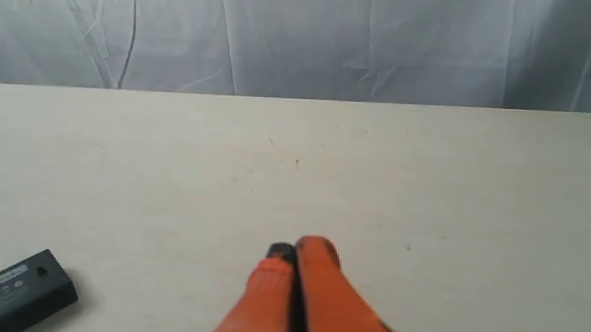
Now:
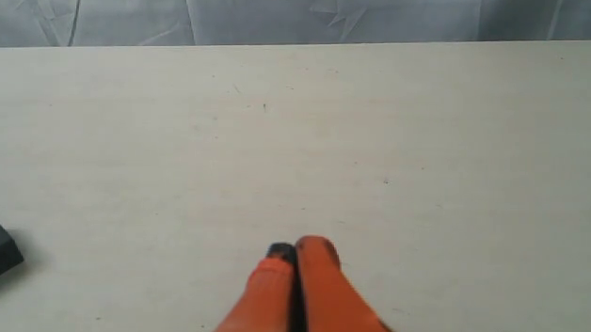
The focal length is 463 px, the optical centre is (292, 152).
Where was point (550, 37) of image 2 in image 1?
[572, 109]
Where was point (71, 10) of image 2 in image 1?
[124, 52]
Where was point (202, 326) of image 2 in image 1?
out of view
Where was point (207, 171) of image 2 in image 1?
[241, 224]
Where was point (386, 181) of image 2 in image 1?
[405, 247]
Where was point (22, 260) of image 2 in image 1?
[76, 299]
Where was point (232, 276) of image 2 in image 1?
hidden
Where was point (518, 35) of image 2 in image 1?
[542, 101]
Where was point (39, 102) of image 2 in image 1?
[93, 143]
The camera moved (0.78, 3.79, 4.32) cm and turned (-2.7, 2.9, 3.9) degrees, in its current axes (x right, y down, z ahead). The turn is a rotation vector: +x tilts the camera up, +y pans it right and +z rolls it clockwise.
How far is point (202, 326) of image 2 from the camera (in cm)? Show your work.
Same point in image 1: out of view, so can't triangulate
Estimated depth ~ 29.9 cm
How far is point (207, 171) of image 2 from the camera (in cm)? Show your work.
Same point in image 1: (241, 224)
Lens distortion: small
Without the rotation = (241, 224) rotated by (2.7, -2.9, -3.9) degrees = (222, 206)
Disparity in y = 206 - 171 = 35 px
Pixels from centre = 206 - 152 = 54 px
Depth = (focal length * move down - pixels from centre * move ahead) / disparity = (463 * 3.79 - 54 * 4.32) / 35 = (1754.77 - 233.28) / 35 = 1521.49 / 35 = 43.5 cm
